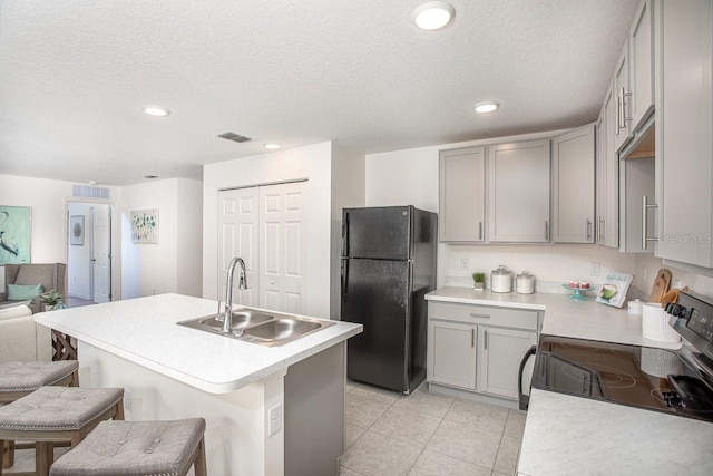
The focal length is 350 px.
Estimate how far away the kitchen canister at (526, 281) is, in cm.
304.7
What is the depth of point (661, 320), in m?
1.704
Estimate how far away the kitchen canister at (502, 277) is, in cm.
310.5
